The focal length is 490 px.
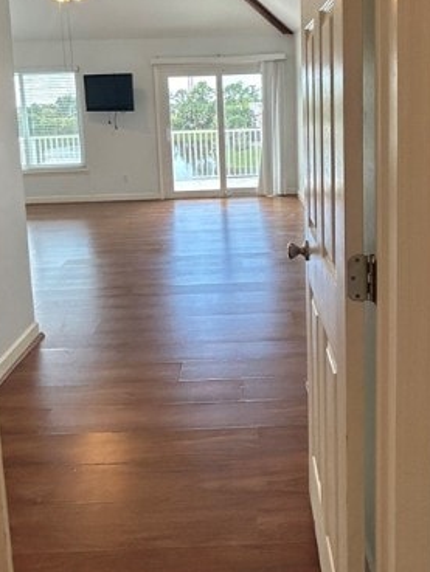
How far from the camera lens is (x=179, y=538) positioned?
6.43ft

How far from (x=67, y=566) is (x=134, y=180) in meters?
6.51

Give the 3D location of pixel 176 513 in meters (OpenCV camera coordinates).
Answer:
(-0.13, 0.78, 2.06)

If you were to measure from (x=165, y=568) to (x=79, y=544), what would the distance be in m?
0.32

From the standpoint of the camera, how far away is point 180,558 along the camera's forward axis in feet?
6.21

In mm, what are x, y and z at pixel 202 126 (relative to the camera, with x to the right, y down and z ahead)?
(-199, -2573, 7512)

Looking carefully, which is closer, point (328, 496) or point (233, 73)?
point (328, 496)

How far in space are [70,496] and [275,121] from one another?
20.5 feet

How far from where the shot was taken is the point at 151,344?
3.29m

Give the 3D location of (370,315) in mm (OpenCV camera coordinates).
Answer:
(367, 55, 1199)

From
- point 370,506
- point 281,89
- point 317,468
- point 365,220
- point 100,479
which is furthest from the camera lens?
point 281,89

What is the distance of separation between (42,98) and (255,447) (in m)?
6.98

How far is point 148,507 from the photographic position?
2.10 meters

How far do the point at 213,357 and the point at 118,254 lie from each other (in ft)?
8.04

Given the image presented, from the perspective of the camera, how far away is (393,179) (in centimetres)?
79

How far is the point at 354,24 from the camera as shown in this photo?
31.5 inches

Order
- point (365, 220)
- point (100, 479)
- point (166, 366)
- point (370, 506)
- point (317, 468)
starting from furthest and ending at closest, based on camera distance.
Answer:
point (166, 366) > point (100, 479) > point (317, 468) > point (370, 506) > point (365, 220)

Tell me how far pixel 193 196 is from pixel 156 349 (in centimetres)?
494

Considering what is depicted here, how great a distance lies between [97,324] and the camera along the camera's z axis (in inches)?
143

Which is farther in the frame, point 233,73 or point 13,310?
point 233,73

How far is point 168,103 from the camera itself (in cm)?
739

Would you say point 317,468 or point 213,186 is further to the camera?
point 213,186

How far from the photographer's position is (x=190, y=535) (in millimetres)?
1968
